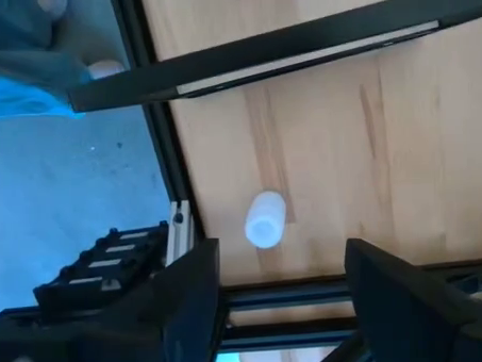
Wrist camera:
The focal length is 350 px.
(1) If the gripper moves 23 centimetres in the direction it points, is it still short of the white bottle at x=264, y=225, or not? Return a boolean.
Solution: false
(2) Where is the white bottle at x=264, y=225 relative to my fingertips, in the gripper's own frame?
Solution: left: 0.3 centimetres, down: 7.3 centimetres, forward: 16.6 centimetres
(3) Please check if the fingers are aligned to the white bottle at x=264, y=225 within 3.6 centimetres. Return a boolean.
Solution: false
